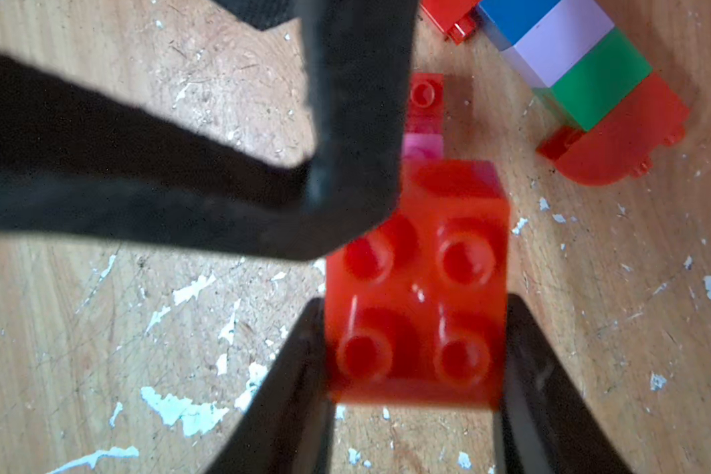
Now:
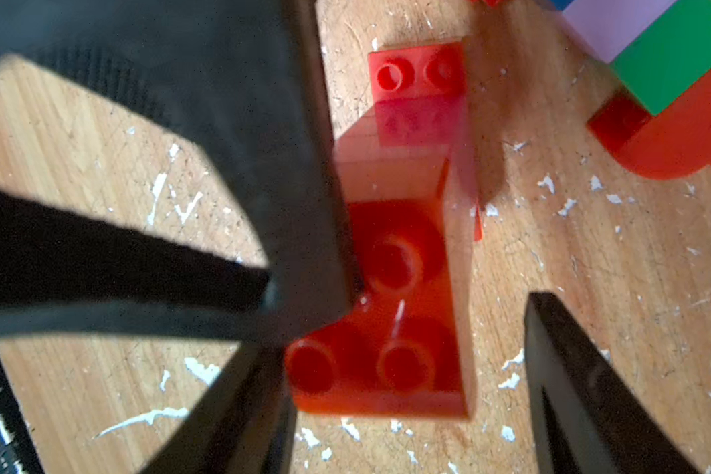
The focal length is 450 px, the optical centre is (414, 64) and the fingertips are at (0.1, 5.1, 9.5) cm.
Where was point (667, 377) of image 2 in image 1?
[609, 392]
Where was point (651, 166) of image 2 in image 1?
[586, 173]
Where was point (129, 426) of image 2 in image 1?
[68, 470]
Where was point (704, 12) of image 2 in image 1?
[621, 50]
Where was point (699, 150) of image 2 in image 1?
[622, 161]
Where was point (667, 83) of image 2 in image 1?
[595, 104]
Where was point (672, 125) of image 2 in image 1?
[600, 139]
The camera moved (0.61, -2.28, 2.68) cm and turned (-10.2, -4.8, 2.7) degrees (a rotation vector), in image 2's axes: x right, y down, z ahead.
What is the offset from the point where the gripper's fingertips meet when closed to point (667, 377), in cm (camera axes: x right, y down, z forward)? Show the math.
Match in image 1: (609, 392)
Lens distortion: small
Corrected for the turn = (609, 392) rotated by (10.2, 4.8, -2.7) degrees = (645, 283)
Disparity in y = 283 - 377 = -94 px
Pixels from centre = 283 - 64 = 219 px
Depth = (focal length · move down - pixels from centre · move ahead) / disparity = (450 · (-2.28) - 219 · 2.68) / (-94) = (-1026 - 586.92) / (-94) = -1612.92 / (-94) = 17.2 cm
Right of the camera ≈ 9.7 cm
Down from the camera ≈ 11.2 cm
Offset = (right, down, depth) - fingertips = (9.7, 11.2, 17.2) - (0.1, 5.1, 9.5) = (9.6, 6.1, 7.7) cm
Would closing now pinch that exact spot? no
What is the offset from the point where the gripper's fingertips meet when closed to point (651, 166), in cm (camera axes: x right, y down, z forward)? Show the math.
Match in image 1: (586, 173)
Lens distortion: small
Corrected for the turn = (586, 173) rotated by (10.2, 4.8, -2.7) degrees = (629, 84)
Disparity in y = 84 - 166 = -82 px
Pixels from centre = 84 - 64 = 20 px
Depth = (focal length · move down - pixels from centre · move ahead) / disparity = (450 · (-2.28) - 20 · 2.68) / (-82) = (-1026 - 53.6) / (-82) = -1079.6 / (-82) = 13.2 cm
Right of the camera ≈ 7.0 cm
Down from the camera ≈ 2.8 cm
Offset = (right, down, depth) - fingertips = (7.0, 2.8, 13.2) - (0.1, 5.1, 9.5) = (6.9, -2.3, 3.7) cm
Would closing now pinch that exact spot? no
